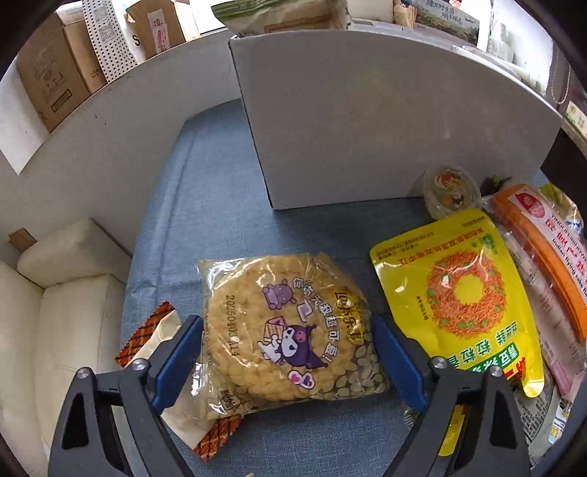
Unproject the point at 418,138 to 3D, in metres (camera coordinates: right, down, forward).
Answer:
(0.078, -0.070, 0.107)

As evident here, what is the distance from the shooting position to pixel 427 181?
128 mm

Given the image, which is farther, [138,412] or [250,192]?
[250,192]

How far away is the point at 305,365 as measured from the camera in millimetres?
89

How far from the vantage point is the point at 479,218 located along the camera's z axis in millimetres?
105

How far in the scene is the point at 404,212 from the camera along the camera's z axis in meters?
0.15

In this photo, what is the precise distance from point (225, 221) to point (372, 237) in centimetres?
10.8

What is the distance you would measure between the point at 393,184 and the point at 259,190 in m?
0.10

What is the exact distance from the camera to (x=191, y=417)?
8.6 cm

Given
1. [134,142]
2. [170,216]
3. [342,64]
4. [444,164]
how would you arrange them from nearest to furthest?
1. [342,64]
2. [444,164]
3. [170,216]
4. [134,142]

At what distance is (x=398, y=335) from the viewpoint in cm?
8.6

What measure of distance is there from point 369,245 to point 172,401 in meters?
0.14

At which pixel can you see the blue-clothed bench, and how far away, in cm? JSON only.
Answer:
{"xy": [220, 184], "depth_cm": 19.1}

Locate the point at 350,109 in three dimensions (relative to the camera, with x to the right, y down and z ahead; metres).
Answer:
(0.031, -0.073, 0.094)

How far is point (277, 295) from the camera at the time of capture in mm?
102

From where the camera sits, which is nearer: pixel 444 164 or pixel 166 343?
pixel 166 343

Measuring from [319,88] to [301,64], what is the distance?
0.02 metres

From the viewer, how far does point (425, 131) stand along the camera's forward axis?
0.10 m
